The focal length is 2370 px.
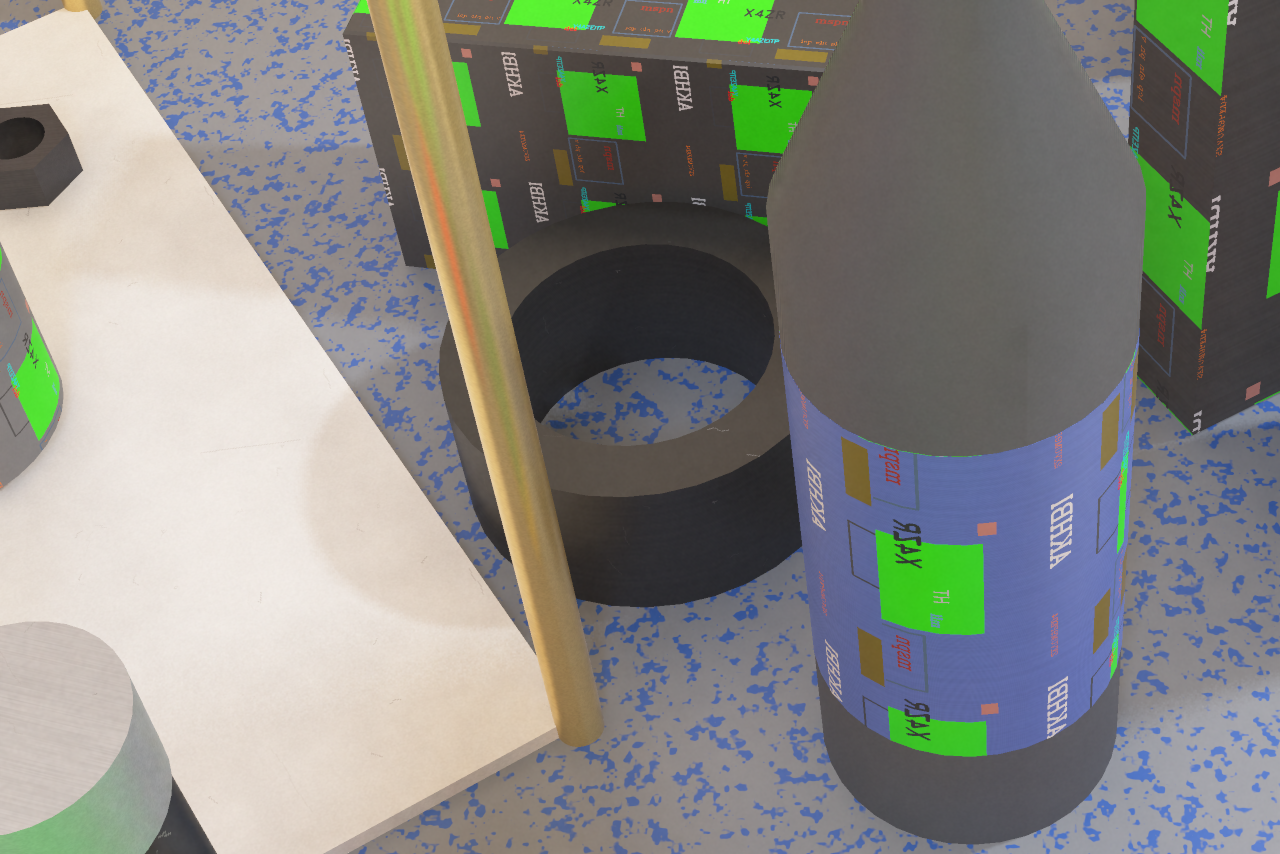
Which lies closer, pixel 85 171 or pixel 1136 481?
pixel 1136 481

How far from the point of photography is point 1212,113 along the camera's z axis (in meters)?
0.582

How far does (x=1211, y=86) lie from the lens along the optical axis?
0.577 m

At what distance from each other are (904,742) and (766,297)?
0.485 ft

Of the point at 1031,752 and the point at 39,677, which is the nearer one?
the point at 39,677

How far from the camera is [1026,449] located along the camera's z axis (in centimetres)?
48.0

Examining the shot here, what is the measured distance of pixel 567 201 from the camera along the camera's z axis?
711 millimetres

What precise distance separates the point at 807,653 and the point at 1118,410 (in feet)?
0.543

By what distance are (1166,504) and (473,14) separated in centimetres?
24.0

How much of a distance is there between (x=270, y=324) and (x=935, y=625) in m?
0.288

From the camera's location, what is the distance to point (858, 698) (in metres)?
0.565

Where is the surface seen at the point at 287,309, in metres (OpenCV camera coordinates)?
(-0.110, -0.037, 0.739)

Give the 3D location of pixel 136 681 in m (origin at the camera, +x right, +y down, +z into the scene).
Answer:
(-0.138, 0.070, 0.650)

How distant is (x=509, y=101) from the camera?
68.5 centimetres

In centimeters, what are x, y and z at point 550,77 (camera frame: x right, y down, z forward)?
(-2.5, -9.9, 67.4)

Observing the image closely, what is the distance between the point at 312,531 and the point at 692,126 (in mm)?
159

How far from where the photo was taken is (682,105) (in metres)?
0.669

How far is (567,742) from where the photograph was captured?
62.5cm

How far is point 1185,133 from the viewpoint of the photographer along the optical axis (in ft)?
1.964

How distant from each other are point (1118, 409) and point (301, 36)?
42.9 cm

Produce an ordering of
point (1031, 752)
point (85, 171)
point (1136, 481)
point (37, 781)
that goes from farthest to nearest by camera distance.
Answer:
1. point (85, 171)
2. point (1136, 481)
3. point (1031, 752)
4. point (37, 781)

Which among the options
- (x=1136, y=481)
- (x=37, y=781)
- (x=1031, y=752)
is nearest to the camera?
(x=37, y=781)
